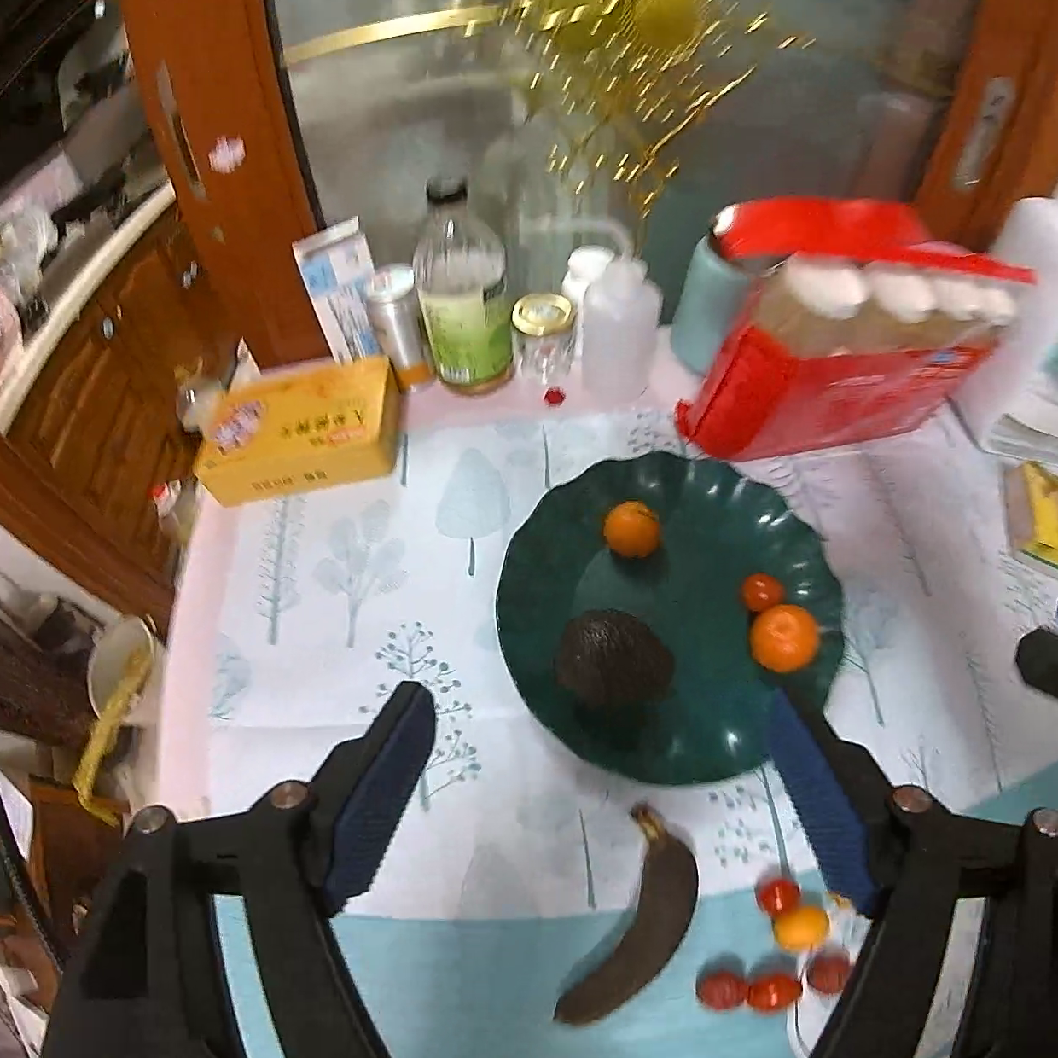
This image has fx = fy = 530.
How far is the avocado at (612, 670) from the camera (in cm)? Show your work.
True span ≈ 5.7 cm
Endpoints: (602, 708), (629, 614)
Span in the image = √((629 - 602)² + (708 - 614)²) = 98 px
Depth = focal length · true span / span in the image = 530 · 5.7 / 98 = 30.8 cm
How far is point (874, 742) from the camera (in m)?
0.319
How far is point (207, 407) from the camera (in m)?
1.144
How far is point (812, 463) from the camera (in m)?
0.428
